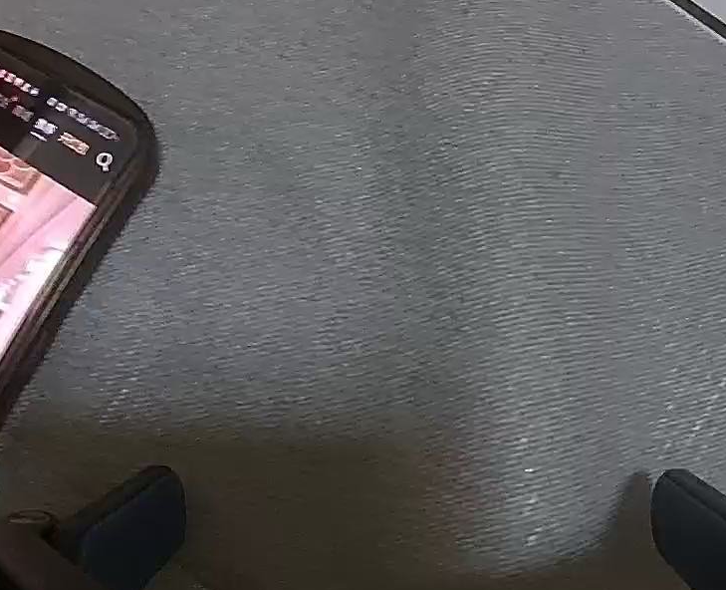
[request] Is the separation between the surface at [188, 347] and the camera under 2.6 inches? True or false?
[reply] false
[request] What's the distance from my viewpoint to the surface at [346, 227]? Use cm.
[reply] ~17.0 centimeters
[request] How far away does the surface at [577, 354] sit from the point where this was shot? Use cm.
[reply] ~16.4 centimeters
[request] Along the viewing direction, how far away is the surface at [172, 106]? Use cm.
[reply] ~17.7 centimeters
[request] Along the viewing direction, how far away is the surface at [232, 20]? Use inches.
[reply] ~7.2 inches
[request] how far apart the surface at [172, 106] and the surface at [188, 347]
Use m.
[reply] ~0.060 meters
